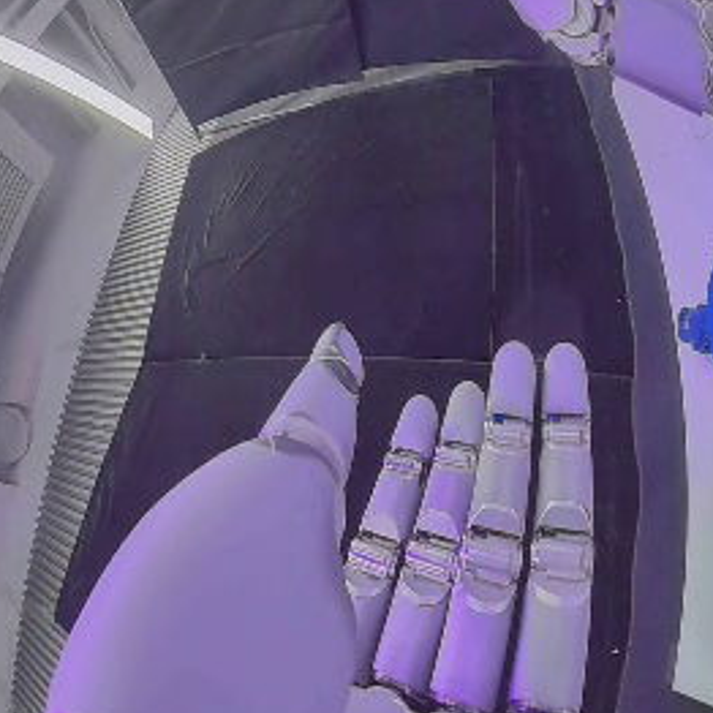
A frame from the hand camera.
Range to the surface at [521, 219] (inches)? Its depth is about 30.5 in.
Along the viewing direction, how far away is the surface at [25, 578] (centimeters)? That's 93.6 cm.
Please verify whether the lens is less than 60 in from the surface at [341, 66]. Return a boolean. True
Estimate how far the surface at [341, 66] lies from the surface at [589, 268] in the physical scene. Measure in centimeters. That's roughly 93.9 cm.
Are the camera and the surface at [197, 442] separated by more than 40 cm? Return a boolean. True
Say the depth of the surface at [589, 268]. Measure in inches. The camera is 26.7 in from the surface at [589, 268].
